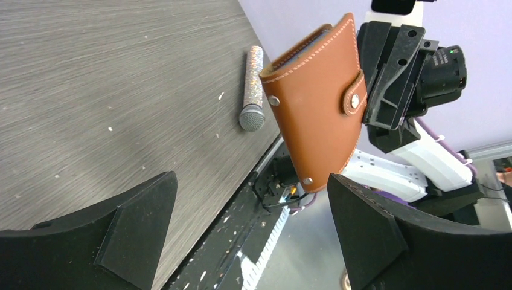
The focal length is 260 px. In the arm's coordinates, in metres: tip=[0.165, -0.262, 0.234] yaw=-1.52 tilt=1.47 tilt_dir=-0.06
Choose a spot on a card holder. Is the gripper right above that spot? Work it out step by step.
Card holder: at (313, 84)
Going straight down, the gripper lands at: (91, 234)
Error right in the image ≈ 0.005 m
Error up in the image ≈ 0.049 m
Image right, in the arm's axes = (cos(yaw), sin(yaw)) = (cos(-1.52), sin(-1.52)) = (0.051, -0.999)
Image up, in the arm's axes = (-sin(yaw), cos(yaw)) = (0.999, 0.051)
Move = error right · image right + error up · image up = 0.005 · (0.051, -0.999) + 0.049 · (0.999, 0.051) = (0.049, -0.002) m
Target = tip + move = (0.165, -0.262) + (0.049, -0.002) = (0.214, -0.264) m
Distance to move = √(0.049² + (-0.002)²) = 0.049 m
Lined up (within 0.02 m)? 0.049 ≥ 0.02, so no
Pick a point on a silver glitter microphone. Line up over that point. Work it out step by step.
Silver glitter microphone: at (251, 119)
Going straight down, the gripper lands at: (91, 234)
Error right in the image ≈ 0.201 m
Error up in the image ≈ 0.245 m
Image right, in the arm's axes = (cos(yaw), sin(yaw)) = (cos(-1.52), sin(-1.52)) = (0.051, -0.999)
Image up, in the arm's axes = (-sin(yaw), cos(yaw)) = (0.999, 0.051)
Move = error right · image right + error up · image up = 0.201 · (0.051, -0.999) + 0.245 · (0.999, 0.051) = (0.255, -0.188) m
Target = tip + move = (0.165, -0.262) + (0.255, -0.188) = (0.420, -0.450) m
Distance to move = √(0.255² + (-0.188)²) = 0.317 m
Already lined up (within 0.02 m)? 0.317 ≥ 0.02, so no
